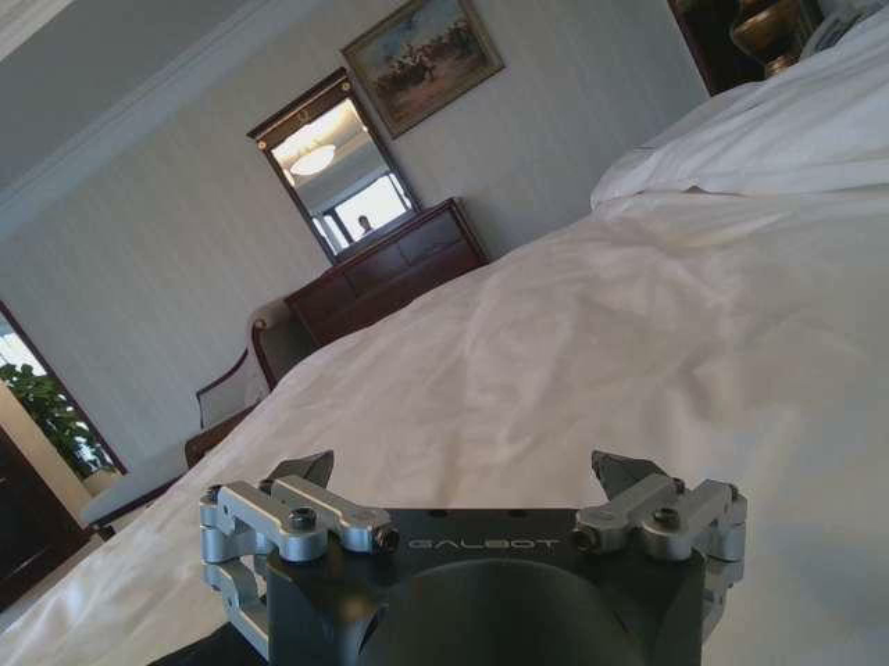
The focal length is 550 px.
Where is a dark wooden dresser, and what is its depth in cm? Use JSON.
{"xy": [434, 249], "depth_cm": 307.9}
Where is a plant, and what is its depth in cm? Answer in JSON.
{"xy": [42, 396], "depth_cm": 478.7}
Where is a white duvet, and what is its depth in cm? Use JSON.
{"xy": [702, 333], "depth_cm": 40.1}
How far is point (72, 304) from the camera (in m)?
3.92
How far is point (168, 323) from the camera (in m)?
3.88
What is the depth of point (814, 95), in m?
0.56
